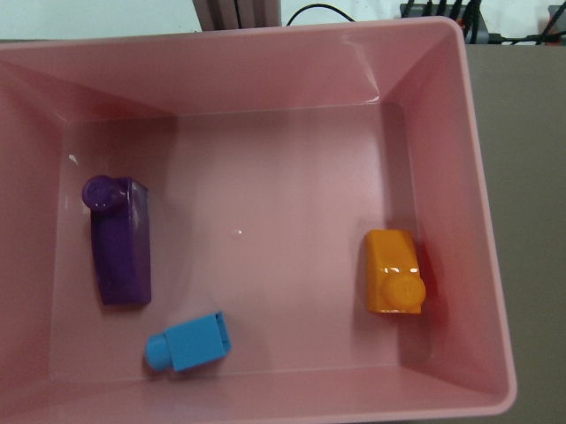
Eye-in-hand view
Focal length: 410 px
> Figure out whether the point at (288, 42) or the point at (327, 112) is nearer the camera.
The point at (288, 42).
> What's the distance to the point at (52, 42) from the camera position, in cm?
26.9 centimetres.
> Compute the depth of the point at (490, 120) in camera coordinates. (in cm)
35.7 centimetres.
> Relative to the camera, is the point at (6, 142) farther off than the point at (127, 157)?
No.
